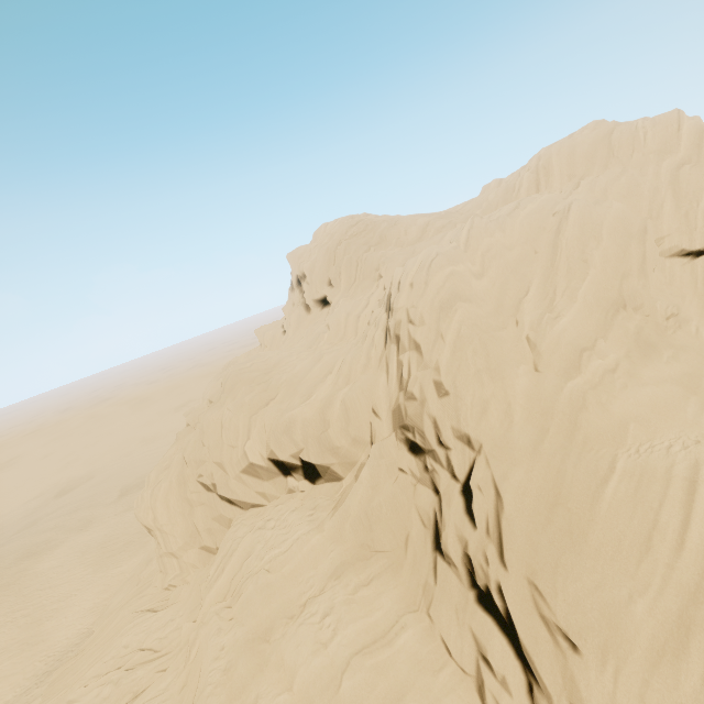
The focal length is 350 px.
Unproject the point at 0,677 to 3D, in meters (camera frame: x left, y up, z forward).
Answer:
(27.36, -25.31, 27.41)

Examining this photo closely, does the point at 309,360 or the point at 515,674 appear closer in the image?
the point at 515,674

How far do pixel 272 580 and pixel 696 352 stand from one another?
18.2m

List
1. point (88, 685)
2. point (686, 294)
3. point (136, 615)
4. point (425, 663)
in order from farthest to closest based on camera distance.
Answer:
point (136, 615), point (686, 294), point (88, 685), point (425, 663)

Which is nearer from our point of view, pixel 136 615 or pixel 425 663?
pixel 425 663

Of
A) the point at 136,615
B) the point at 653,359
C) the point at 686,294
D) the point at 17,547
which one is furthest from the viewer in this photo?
the point at 17,547

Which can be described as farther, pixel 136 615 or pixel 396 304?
pixel 136 615

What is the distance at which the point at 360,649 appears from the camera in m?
10.7

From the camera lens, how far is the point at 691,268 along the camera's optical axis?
16.1 metres

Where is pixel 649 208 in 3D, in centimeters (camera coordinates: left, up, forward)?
(-1393, 672, 1648)

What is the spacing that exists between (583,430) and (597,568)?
379cm

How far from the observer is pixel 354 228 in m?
26.6

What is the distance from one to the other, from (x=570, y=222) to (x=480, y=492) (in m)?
12.5

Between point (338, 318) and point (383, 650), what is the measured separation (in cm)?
1488

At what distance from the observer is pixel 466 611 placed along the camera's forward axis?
1087cm

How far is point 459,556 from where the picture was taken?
1125 centimetres

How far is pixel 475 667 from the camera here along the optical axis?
10.4 metres

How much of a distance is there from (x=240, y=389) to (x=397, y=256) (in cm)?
1148

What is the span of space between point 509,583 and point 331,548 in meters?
6.93

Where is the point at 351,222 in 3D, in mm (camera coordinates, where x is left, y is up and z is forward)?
(43, 10023, 27297)

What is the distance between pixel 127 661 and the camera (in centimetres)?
1497

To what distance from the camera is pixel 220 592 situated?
14.4 m

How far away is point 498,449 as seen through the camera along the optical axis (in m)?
11.1
